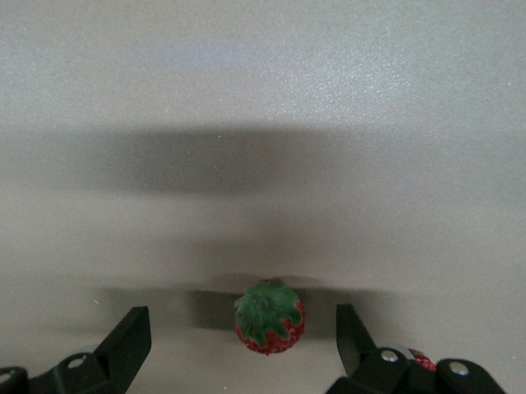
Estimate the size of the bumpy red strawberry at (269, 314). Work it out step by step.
Actual size: about 3.2 cm
Edges: (267, 281), (272, 352)
Size in pixels = sqrt((272 - 267)^2 + (352 - 281)^2) = 71 px
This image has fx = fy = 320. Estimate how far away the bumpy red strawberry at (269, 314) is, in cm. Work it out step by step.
Depth = focal length * actual size / size in pixels = 320 * 3.2 / 71 = 14.4 cm
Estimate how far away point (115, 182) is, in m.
0.15
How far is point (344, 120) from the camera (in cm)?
13.9
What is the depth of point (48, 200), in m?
0.16
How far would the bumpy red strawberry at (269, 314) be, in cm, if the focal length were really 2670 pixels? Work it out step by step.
Depth = focal length * actual size / size in pixels = 2670 * 3.2 / 71 = 120.3 cm
